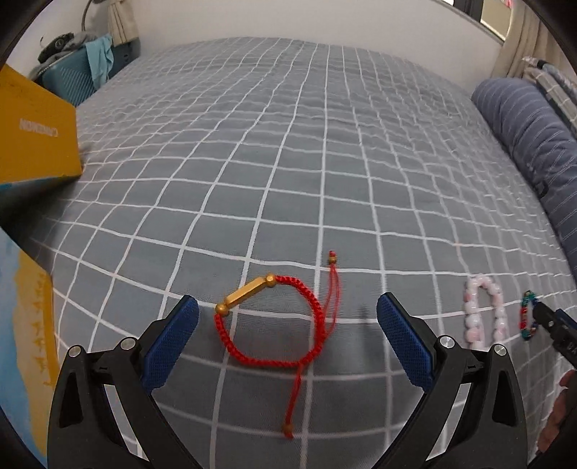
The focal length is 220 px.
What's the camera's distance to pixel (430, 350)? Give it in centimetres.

It's 6.1 cm away.

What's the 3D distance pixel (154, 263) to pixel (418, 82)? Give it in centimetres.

Approximately 82.9 cm.

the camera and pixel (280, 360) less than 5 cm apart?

No.

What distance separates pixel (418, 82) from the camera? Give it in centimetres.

Looks like 50.0 cm.

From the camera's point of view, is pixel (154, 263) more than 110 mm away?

Yes.

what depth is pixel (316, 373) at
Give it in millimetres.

Looks like 109 mm.

